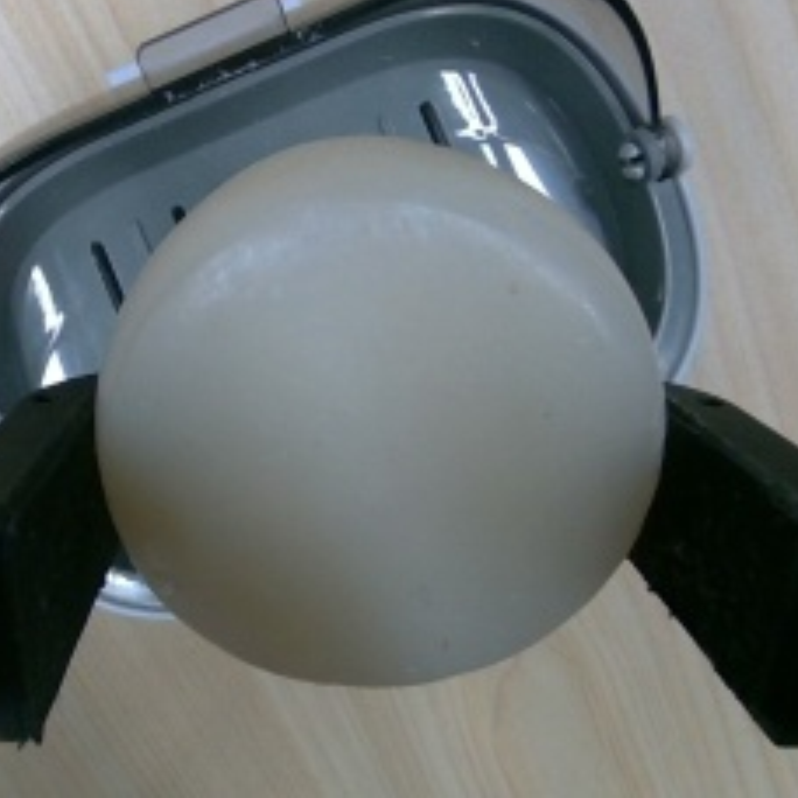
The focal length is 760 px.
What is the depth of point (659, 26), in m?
0.165
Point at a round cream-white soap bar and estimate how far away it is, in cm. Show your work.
Pixel: (379, 411)
Opposite edges: (116, 329), (644, 505)
Apparent size = √((644 − 116)² + (505 − 329)²) = 557 px
Physical size ≈ 6.1 cm
Depth = focal length × physical size ÷ apparent size = 760 × 6.1 ÷ 557 = 8.3 cm
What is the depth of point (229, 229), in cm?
7.4
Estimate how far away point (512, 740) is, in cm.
21.2
